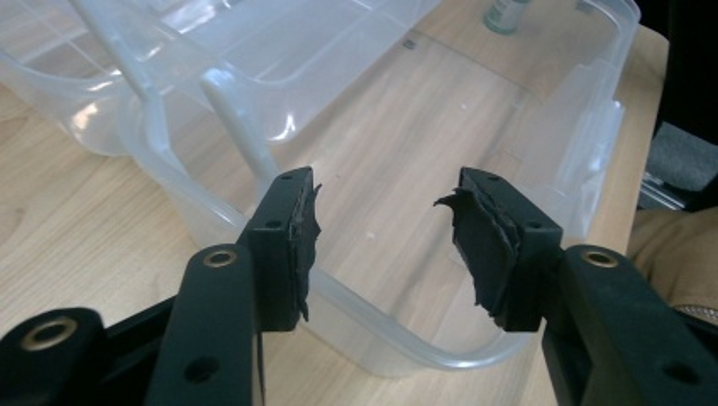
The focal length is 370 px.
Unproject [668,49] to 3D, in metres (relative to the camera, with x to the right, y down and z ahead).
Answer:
(0.379, -0.188, 0.448)

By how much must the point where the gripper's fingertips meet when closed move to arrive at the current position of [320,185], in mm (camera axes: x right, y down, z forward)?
(-30, -7, 140)

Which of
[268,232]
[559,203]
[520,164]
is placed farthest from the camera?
[520,164]

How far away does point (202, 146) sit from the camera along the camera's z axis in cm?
26.9

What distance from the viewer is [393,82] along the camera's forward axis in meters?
0.34

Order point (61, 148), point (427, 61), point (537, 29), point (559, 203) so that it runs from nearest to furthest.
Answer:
point (559, 203), point (61, 148), point (427, 61), point (537, 29)

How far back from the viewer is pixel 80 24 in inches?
12.30

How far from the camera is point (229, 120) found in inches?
4.48

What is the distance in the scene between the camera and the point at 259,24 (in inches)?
13.59

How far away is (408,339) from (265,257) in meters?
0.07

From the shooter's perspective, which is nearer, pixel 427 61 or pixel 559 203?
pixel 559 203

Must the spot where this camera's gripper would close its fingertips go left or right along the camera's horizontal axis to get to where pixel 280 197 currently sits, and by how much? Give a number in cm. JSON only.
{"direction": "left", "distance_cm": 2.5}

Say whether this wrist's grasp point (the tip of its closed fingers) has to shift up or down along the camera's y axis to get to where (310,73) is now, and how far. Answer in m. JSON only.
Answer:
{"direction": "up", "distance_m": 0.036}

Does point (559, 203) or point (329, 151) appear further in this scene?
point (329, 151)

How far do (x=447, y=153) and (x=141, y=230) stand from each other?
0.23m

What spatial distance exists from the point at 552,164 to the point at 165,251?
238 mm

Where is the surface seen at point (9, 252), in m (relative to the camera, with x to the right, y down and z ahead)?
(-0.204, 0.029, 0.213)

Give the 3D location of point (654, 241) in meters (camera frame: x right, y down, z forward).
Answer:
(0.263, 0.034, 0.325)

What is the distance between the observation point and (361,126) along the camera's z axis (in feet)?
0.99

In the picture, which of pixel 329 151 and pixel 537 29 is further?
pixel 537 29

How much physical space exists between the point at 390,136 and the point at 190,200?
190mm

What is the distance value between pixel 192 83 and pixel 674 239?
0.39 meters

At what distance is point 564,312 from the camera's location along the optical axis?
7.4 cm

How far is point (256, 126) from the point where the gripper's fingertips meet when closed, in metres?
0.04

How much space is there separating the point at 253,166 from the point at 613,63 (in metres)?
0.24

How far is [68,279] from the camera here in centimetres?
21.0

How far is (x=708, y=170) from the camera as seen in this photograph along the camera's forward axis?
50.52 inches
